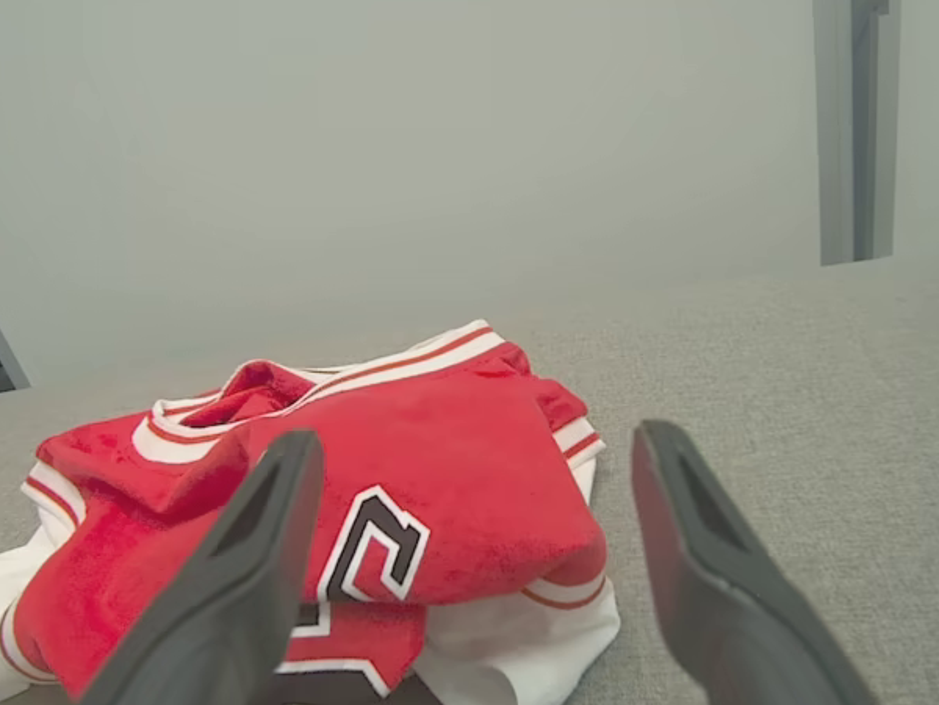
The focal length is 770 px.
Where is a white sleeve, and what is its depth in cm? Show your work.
Position in the image: (512, 644)
Endpoints: (424, 682), (616, 636)
Apparent span = √((616 - 424)² + (682 - 636)²) = 197 px
Physical span ≈ 6.1 cm
Depth = focal length × physical span / apparent span = 770 × 6.1 / 197 = 23.8 cm
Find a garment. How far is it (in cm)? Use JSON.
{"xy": [457, 586], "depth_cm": 19.3}
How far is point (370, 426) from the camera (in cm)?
23.1
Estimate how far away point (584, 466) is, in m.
0.30
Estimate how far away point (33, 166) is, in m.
0.84
